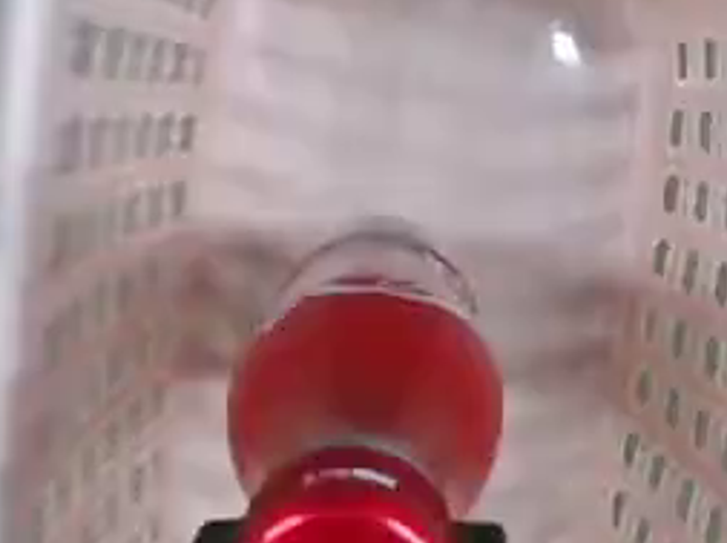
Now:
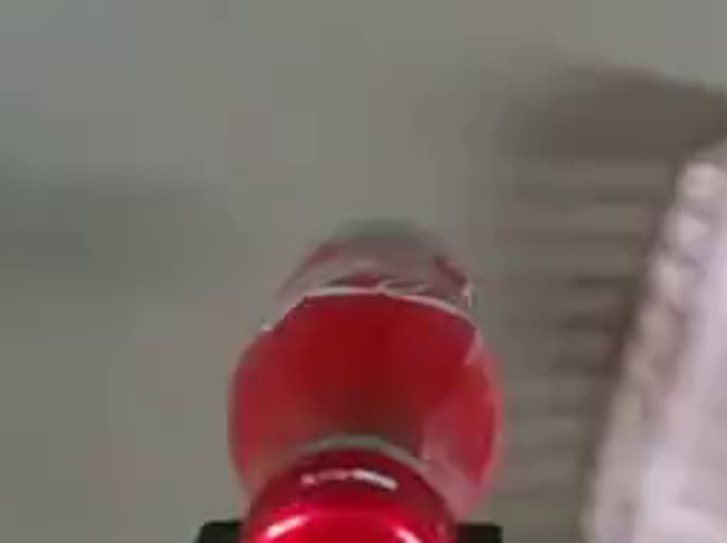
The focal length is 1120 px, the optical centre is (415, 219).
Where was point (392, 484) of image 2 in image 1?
moved
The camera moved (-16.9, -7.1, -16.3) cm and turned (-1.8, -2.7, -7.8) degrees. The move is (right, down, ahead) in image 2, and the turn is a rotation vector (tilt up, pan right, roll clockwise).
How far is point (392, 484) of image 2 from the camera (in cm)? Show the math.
In image 1: it moved, so can't triangulate
Depth ≈ 13.9 cm
